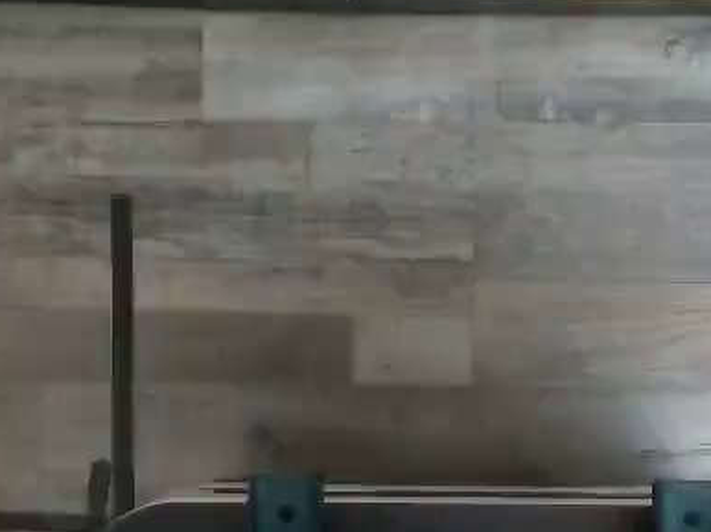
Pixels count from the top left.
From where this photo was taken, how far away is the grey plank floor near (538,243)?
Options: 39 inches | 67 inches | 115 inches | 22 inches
39 inches
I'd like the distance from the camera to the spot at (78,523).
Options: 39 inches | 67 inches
39 inches
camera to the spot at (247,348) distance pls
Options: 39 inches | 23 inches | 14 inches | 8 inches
39 inches
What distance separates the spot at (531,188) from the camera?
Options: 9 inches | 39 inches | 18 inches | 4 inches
39 inches
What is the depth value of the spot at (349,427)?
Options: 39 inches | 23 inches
39 inches
